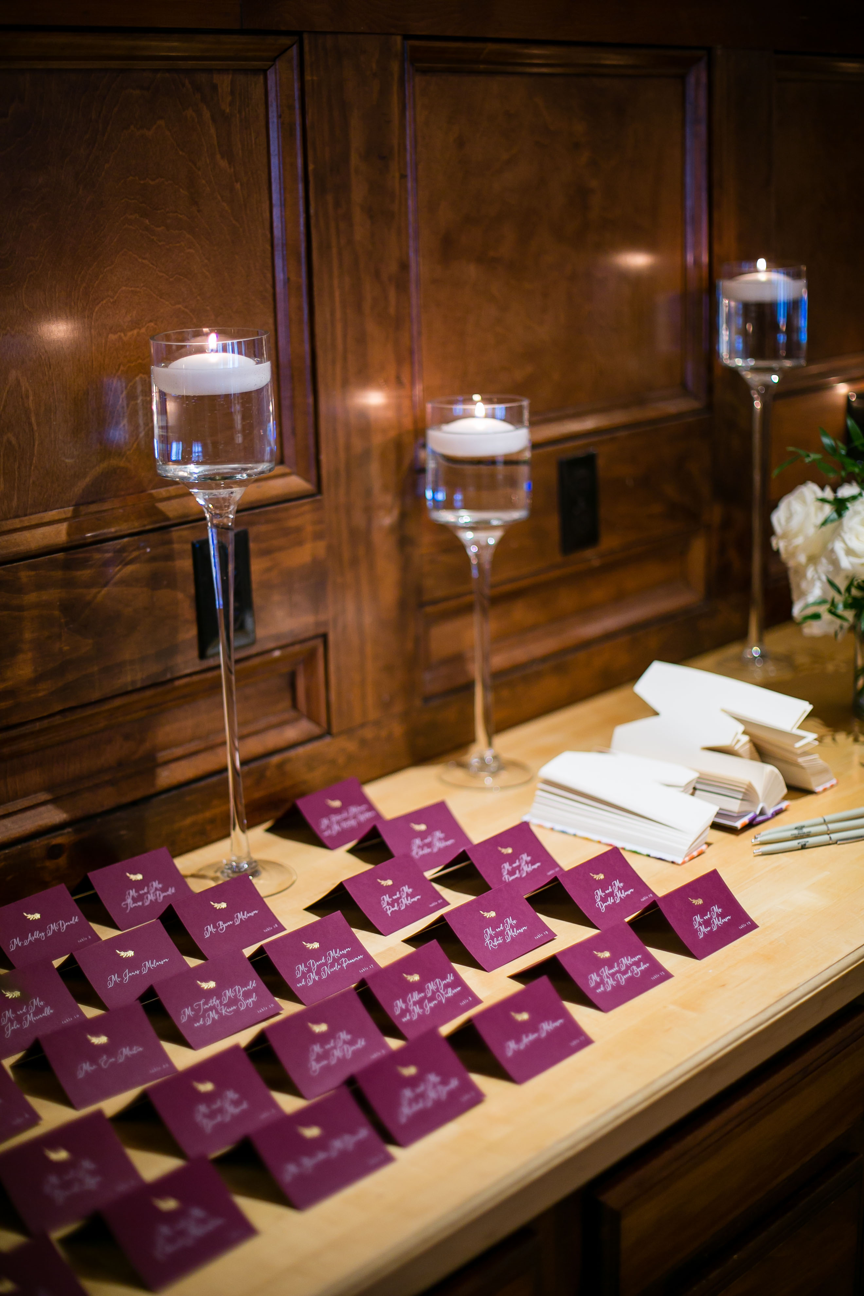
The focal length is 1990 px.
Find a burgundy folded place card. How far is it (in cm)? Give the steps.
Position in the image: (176, 1224)
Endpoints: (119, 1243), (233, 1204)
Span in the image = √((233 - 119)² + (1243 - 1204)²) = 120 px
Physical span ≈ 7.0 cm
Depth = focal length × physical span / span in the image = 1990 × 7.0 / 120 = 116.1 cm
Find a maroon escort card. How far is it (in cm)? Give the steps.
Position in the image: (105, 1055)
Endpoints: (26, 1059), (161, 1045)
Span in the image = √((161 - 26)² + (1059 - 1045)²) = 136 px
Physical span ≈ 8.8 cm
Depth = focal length × physical span / span in the image = 1990 × 8.8 / 136 = 128.8 cm
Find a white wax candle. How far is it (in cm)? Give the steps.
Position in the image: (211, 375)
Endpoints: (153, 377), (268, 372)
Span in the image = √((268 - 153)² + (377 - 372)²) = 115 px
Physical span ≈ 8.2 cm
Depth = focal length × physical span / span in the image = 1990 × 8.2 / 115 = 141.9 cm
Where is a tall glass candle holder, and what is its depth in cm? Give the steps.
Position in the image: (216, 476)
Endpoints: (205, 328), (263, 892)
Span in the image = √((263 - 205)² + (892 - 328)²) = 567 px
Physical span ≈ 40.9 cm
Depth = focal length × physical span / span in the image = 1990 × 40.9 / 567 = 143.5 cm
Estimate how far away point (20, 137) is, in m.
1.418
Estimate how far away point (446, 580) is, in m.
1.813
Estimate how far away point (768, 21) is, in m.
1.989
